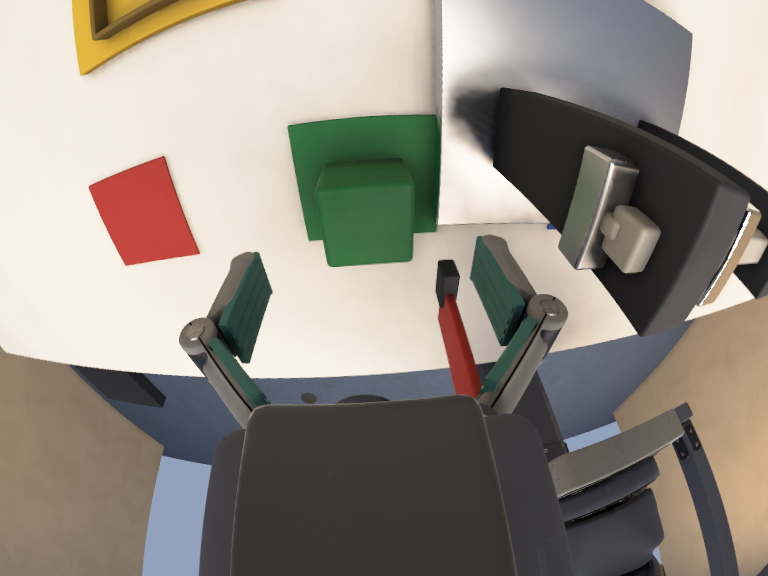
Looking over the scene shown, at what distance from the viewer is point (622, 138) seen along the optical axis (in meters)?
0.073

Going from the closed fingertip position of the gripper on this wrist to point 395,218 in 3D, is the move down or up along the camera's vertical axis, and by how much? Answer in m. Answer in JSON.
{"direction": "up", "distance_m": 0.032}

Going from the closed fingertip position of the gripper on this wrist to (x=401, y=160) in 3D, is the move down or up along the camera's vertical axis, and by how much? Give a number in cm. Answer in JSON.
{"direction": "up", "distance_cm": 8.0}

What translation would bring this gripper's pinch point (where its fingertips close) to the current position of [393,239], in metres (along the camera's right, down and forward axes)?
(0.013, -0.020, 0.058)

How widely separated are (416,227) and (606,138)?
0.176m

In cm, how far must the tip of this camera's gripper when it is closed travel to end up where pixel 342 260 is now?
7.0

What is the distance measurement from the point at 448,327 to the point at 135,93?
304 mm

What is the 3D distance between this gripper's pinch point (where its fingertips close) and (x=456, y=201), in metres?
0.116

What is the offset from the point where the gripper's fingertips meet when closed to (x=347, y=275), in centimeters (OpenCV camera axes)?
(-2.7, 0.0, 14.5)

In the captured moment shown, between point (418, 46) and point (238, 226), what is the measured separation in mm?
201

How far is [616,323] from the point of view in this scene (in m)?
0.373

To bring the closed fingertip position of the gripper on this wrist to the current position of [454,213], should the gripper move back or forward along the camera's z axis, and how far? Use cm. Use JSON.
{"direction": "forward", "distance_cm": 8.9}

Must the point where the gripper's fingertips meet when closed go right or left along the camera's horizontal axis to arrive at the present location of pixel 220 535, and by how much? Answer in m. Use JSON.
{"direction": "left", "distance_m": 0.022}

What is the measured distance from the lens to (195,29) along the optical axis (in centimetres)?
12.5

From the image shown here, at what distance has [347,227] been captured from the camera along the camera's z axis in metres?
0.186

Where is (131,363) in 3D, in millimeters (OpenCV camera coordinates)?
(-421, 126, 369)

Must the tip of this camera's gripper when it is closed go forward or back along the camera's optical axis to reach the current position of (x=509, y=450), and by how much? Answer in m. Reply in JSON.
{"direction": "back", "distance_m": 0.088}

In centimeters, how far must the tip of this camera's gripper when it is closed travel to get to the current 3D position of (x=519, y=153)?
11.2

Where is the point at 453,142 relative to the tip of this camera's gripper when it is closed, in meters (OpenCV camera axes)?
(0.054, -0.088, 0.051)

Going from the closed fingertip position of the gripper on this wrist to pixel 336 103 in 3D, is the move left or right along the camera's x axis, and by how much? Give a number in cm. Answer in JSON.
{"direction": "left", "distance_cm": 2.6}
